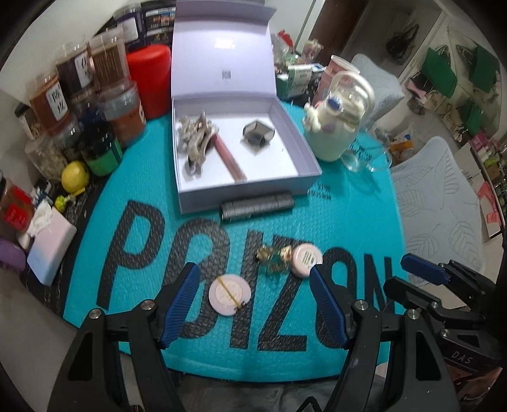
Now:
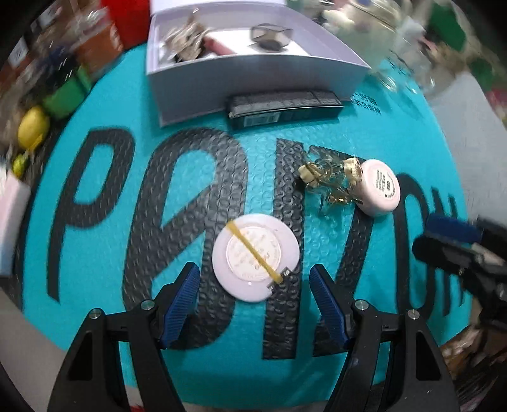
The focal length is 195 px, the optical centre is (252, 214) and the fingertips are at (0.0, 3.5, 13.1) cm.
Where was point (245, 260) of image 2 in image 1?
[224, 295]
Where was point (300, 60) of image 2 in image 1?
[267, 182]
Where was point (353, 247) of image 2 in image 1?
[285, 294]
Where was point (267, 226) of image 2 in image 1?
[236, 280]
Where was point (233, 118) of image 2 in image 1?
[223, 219]
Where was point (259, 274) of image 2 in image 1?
[230, 303]
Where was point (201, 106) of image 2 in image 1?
[206, 205]
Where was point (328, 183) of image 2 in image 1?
[270, 261]
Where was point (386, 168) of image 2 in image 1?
[314, 249]
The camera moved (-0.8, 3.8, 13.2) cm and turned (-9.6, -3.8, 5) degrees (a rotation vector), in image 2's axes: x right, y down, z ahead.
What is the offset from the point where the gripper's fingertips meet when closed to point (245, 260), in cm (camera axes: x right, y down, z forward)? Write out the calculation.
Same point in image 1: (224, 295)
Lens distortion: small
Without the rotation = (224, 295) rotated by (9.6, 3.8, -5) degrees = (244, 260)
Shift in x = 244 − 245 = -1 px, too small to triangulate
Estimated depth ≈ 11.5 cm
Right of the camera = (x − centre x) × depth / focal length = (245 − 252) × 11.5 / 195 = -0.4 cm
Down from the camera = (y − centre y) × depth / focal length = (260 − 214) × 11.5 / 195 = 2.7 cm
Offset = (right, down, depth) − fingertips = (-0.4, 2.7, 11.5) − (0.0, 3.5, 13.1) = (-0.4, -0.8, -1.6) cm
Between the fingers? maybe
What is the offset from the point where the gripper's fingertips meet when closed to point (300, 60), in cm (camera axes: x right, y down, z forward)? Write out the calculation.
Same point in image 1: (267, 182)
Lens distortion: too large to triangulate
Estimated depth ≈ 12.2 cm
Right of the camera ≈ 4.0 cm
Down from the camera ≈ -13.0 cm
Offset = (right, down, depth) − fingertips = (4.0, -13.0, 12.2) − (0.0, 3.5, 13.1) = (4.0, -16.5, -0.9) cm
Between the fingers? no
